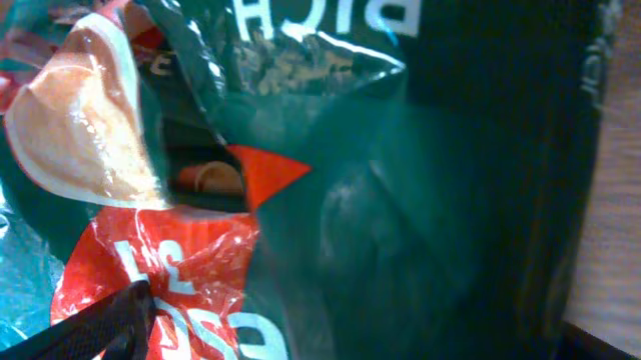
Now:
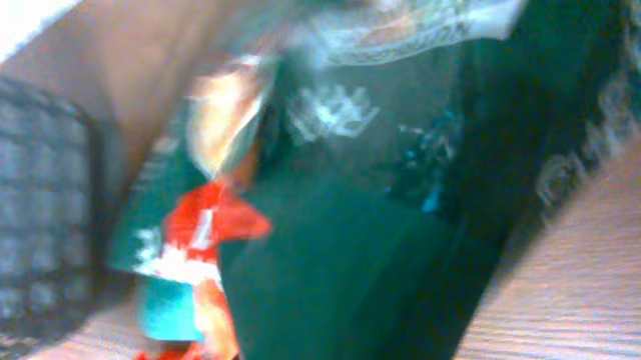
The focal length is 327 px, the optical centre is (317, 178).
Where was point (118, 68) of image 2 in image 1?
out of view
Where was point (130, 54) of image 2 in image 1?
out of view
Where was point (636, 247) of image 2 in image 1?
out of view
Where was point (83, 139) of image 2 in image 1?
out of view
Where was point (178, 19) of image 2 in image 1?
out of view
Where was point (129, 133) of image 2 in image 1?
out of view
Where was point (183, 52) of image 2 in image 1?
out of view
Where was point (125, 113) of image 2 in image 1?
out of view
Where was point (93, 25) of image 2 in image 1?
out of view
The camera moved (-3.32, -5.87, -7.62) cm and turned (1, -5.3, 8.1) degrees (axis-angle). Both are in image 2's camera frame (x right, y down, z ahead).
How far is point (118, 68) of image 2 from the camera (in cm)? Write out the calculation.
Match in image 1: out of view, so can't triangulate
Depth by eye ≈ 37.2 cm
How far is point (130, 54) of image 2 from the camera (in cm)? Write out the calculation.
Match in image 1: out of view, so can't triangulate
Depth by eye ≈ 36.4 cm
